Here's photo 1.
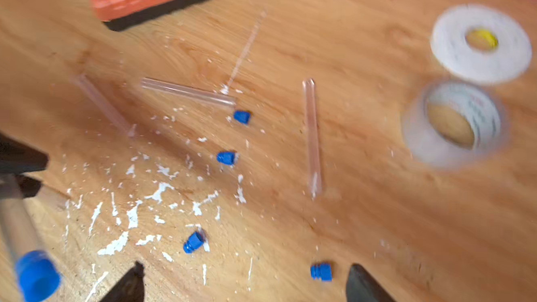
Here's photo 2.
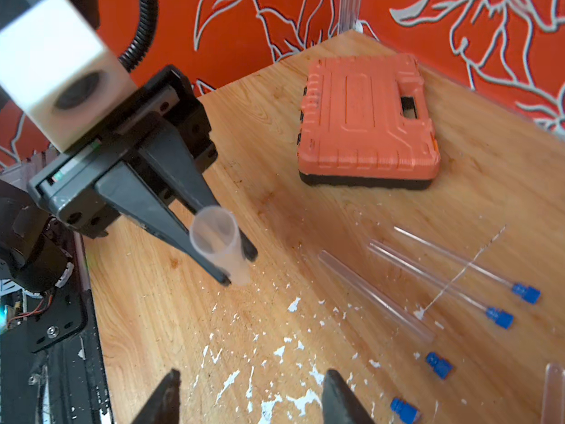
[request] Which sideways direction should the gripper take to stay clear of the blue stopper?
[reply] left
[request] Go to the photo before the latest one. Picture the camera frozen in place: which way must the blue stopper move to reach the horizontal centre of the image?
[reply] right
